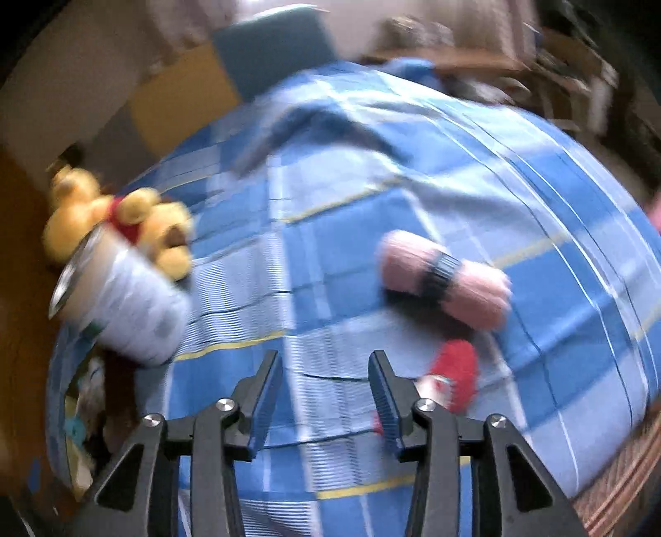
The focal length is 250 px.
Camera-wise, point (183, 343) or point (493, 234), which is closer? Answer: Point (493, 234)
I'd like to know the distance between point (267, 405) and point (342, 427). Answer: 127 mm
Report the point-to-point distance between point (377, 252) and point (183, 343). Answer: 259 mm
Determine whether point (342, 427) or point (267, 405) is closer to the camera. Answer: Point (267, 405)
